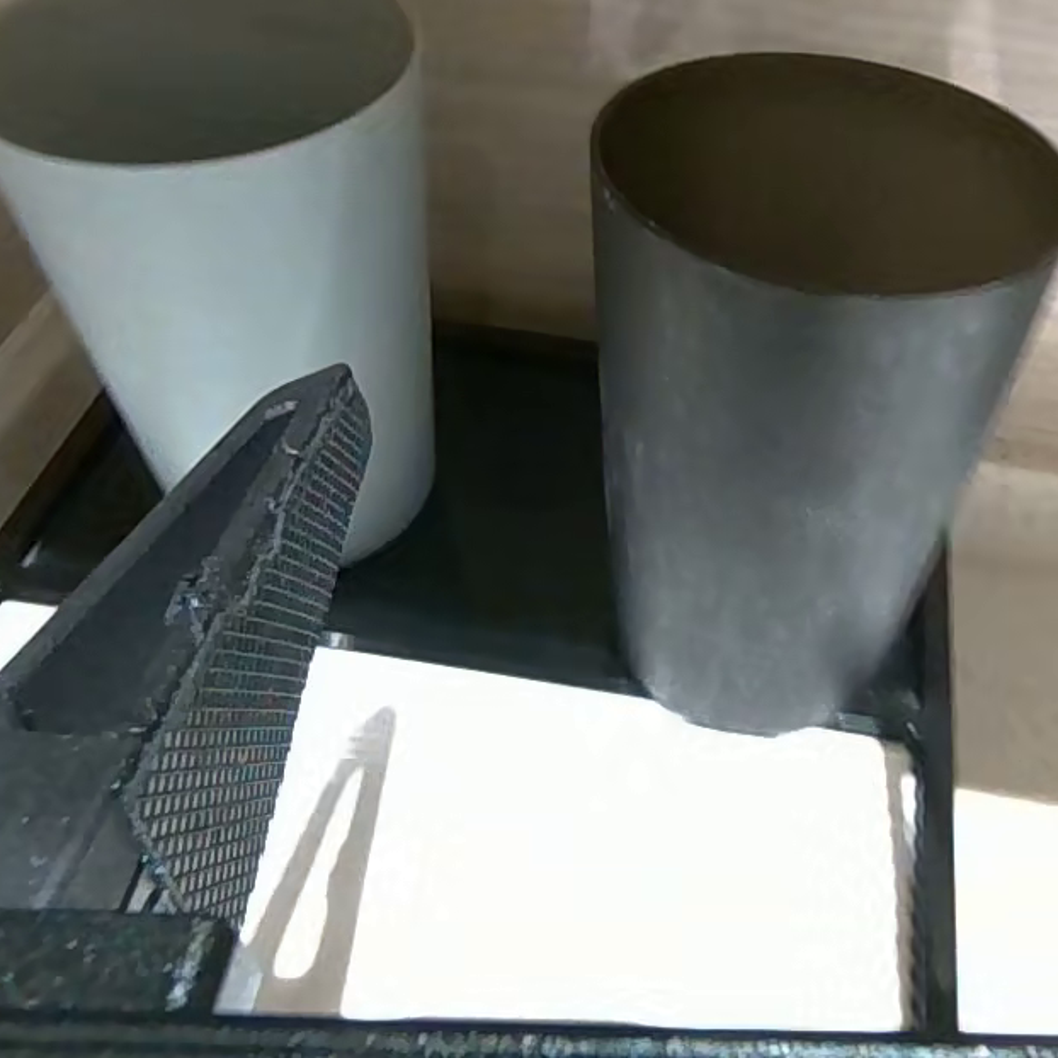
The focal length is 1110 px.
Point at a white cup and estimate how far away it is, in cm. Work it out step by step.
Position in the image: (206, 227)
Opposite edges: (39, 267), (427, 255)
Apparent span = √((427 − 39)² + (267 − 255)²) = 388 px
True span ≈ 6.6 cm
Depth = focal length × true span ÷ apparent span = 1110 × 6.6 ÷ 388 = 18.9 cm
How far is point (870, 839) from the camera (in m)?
0.216
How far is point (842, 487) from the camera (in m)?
0.171
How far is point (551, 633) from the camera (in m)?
0.242
